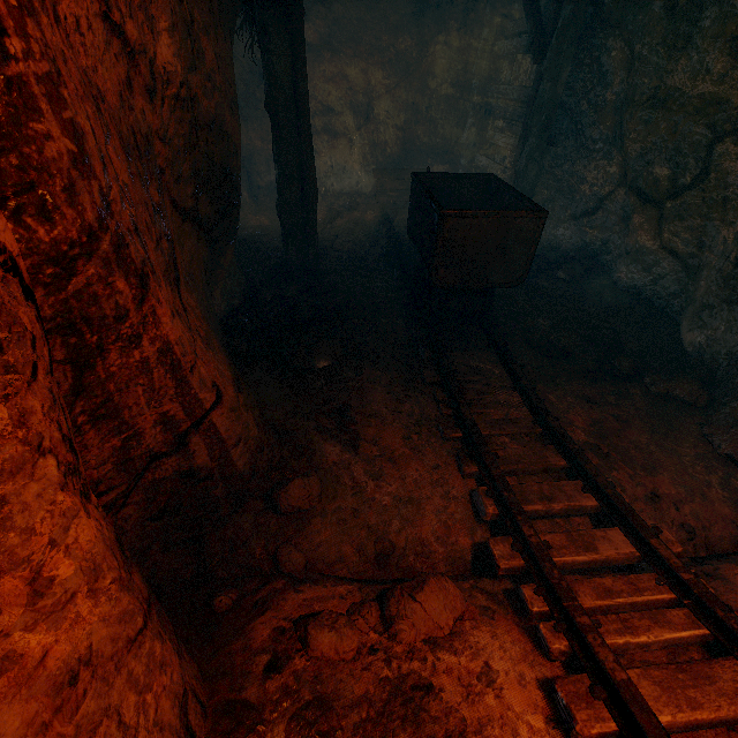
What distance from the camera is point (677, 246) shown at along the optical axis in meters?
4.73

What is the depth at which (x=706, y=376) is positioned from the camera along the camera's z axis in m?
3.86

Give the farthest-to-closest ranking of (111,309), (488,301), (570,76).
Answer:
(570,76)
(488,301)
(111,309)

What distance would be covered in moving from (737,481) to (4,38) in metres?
4.73

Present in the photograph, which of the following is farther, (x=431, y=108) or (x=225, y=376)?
(x=431, y=108)

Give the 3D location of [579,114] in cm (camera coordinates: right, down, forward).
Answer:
(349, -421, 611)

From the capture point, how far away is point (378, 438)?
3.12 m

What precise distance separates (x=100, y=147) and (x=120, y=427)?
1217 mm

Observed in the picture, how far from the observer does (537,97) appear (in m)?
5.80

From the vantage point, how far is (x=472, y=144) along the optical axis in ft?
29.7

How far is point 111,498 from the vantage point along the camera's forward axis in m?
1.83

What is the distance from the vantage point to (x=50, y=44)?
1258 mm

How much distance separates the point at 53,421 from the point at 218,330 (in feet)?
8.12

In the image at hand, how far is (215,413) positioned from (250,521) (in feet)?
2.67

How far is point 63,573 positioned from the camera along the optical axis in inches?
44.6

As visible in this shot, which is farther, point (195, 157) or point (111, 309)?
point (195, 157)

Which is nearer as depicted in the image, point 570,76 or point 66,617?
point 66,617

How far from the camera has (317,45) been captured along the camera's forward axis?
7848mm

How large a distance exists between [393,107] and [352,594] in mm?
9820

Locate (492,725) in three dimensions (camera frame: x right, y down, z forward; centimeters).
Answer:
(51, 148, 153)

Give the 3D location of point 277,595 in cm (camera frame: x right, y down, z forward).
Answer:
(-52, 127, 207)

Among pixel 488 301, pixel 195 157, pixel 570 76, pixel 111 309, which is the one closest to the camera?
pixel 111 309

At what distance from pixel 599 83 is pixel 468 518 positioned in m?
6.75
